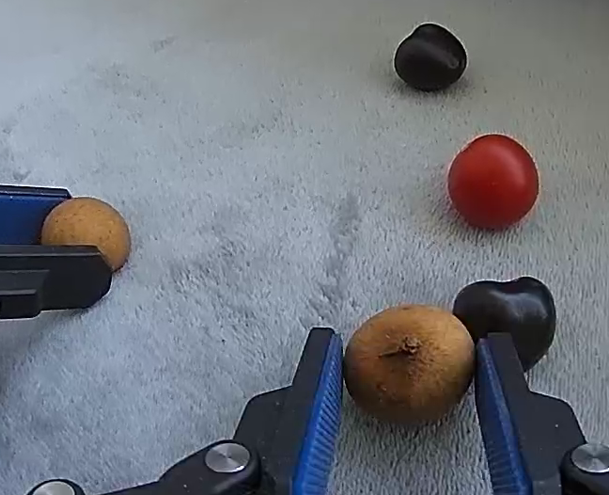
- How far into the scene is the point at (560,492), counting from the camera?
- 7.2 cm
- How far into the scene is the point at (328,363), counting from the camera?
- 11.1 cm
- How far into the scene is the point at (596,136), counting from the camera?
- 16.9 cm
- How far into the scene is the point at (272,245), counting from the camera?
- 16.5 cm
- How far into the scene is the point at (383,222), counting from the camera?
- 16.3 cm
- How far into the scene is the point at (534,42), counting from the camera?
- 19.9 cm
